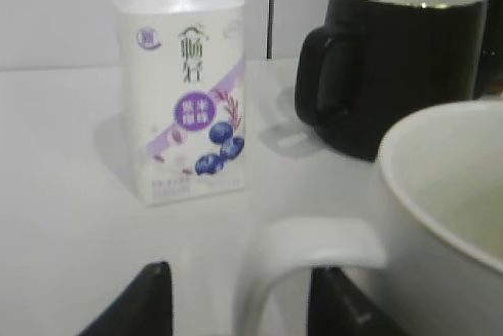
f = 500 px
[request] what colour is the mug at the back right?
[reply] Black
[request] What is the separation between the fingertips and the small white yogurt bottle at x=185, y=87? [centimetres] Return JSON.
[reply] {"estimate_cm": 12.1}
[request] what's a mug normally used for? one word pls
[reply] Drinking
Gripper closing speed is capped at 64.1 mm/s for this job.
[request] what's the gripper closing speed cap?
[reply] The gripper closing speed is capped at 64.1 mm/s.
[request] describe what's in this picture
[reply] A white carton with purple and blueberry graphics stands on a white surface near a dark mug and a large white cup, with dark gripper fingers at the bottom edge.
